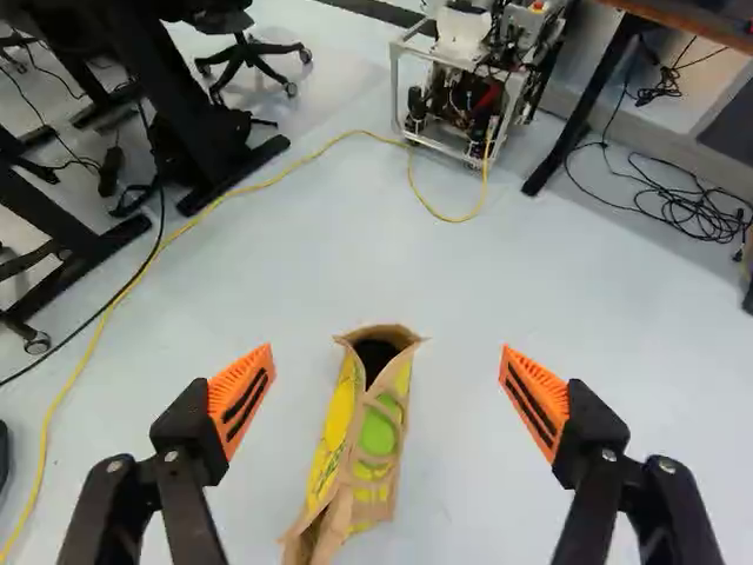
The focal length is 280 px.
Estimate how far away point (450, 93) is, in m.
1.12
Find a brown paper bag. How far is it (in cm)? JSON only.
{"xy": [351, 489], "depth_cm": 50.8}
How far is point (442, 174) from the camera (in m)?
1.25
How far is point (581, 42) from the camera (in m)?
1.13
